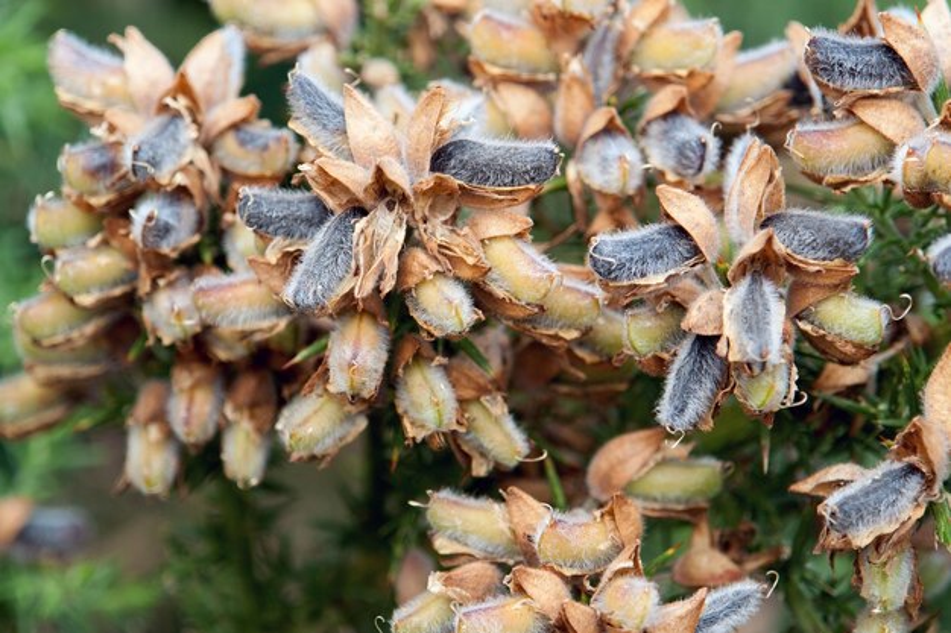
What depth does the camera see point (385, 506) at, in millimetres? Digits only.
325
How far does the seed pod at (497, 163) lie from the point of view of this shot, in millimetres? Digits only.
250
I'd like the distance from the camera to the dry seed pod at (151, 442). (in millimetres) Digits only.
286
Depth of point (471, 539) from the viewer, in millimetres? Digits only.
261
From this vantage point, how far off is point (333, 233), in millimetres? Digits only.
248
